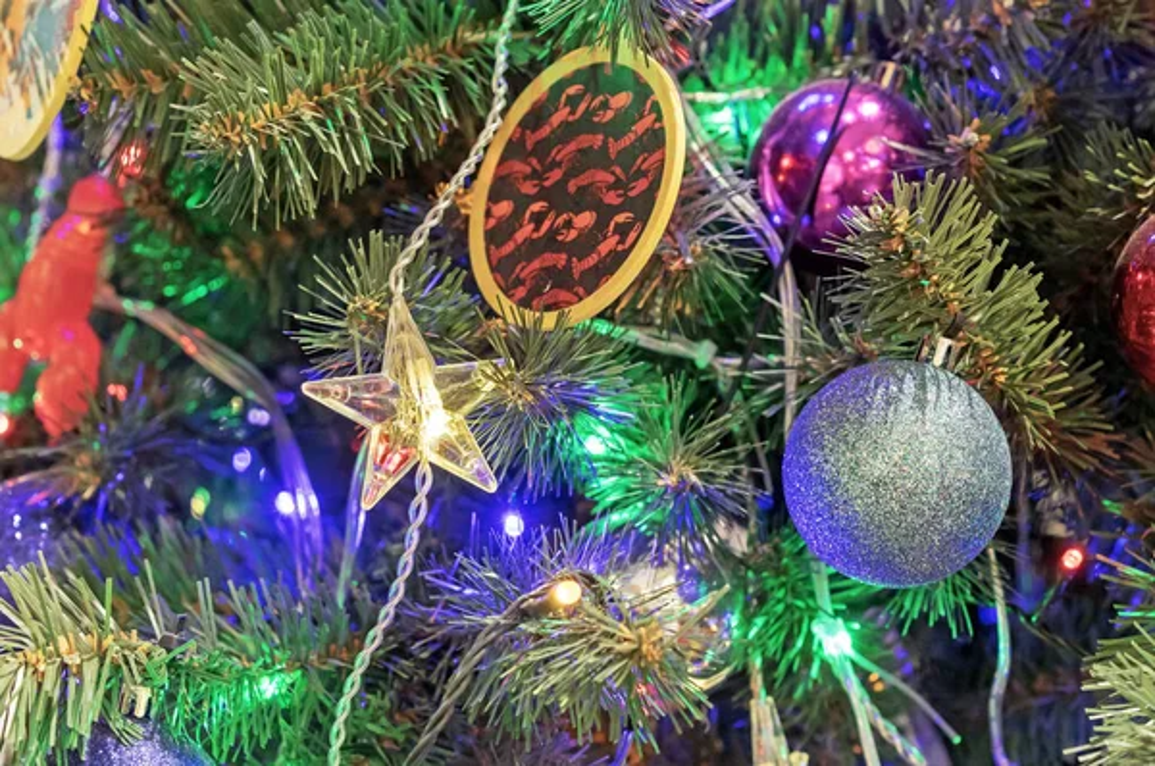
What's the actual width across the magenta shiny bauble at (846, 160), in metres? Probably around 0.054 m.
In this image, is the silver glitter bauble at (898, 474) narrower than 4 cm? Nope
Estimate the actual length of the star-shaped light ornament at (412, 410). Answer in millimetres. Around 58 mm long.
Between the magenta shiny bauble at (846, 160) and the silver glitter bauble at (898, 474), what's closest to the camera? The silver glitter bauble sits closer.
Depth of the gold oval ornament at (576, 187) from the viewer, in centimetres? That's 50.3 cm.
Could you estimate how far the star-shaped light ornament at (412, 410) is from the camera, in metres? 0.470 m.
